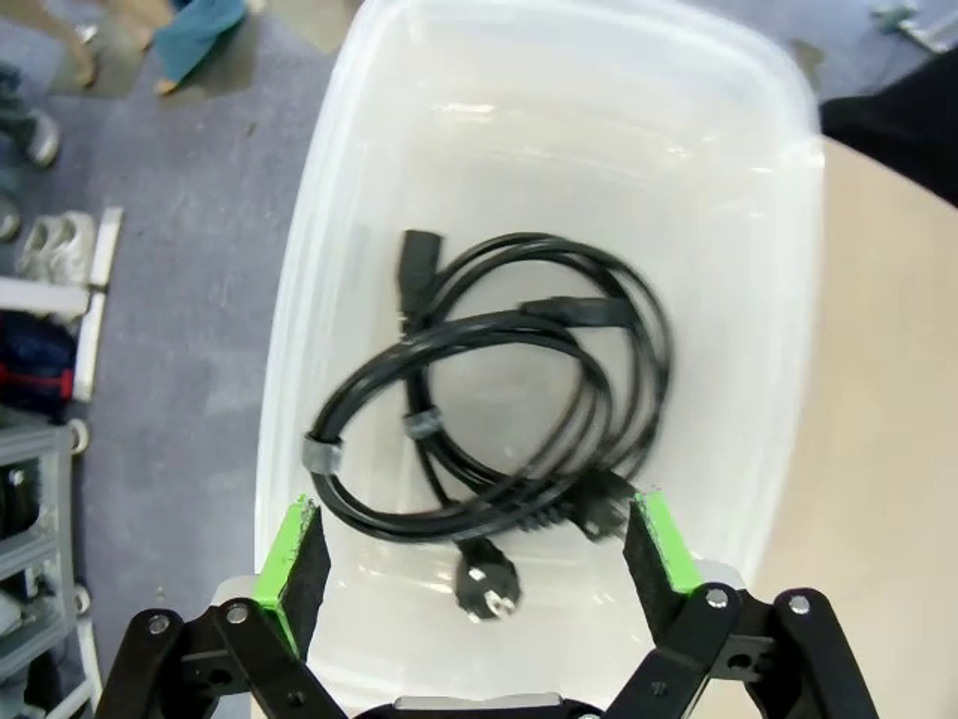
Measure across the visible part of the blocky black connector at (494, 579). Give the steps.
Actual span ≈ 3.3 cm
Opposite edges: (455, 579), (517, 579)
Span in the image = 517 - 455 = 62 px
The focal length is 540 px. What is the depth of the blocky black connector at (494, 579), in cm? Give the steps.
Depth = focal length × actual span / span in the image = 540 × 3.3 / 62 = 28.7 cm
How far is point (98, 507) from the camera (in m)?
1.186
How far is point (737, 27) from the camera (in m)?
0.193
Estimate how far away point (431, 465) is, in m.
0.295
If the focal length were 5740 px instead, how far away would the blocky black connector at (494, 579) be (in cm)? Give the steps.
Depth = focal length × actual span / span in the image = 5740 × 3.3 / 62 = 305.5 cm
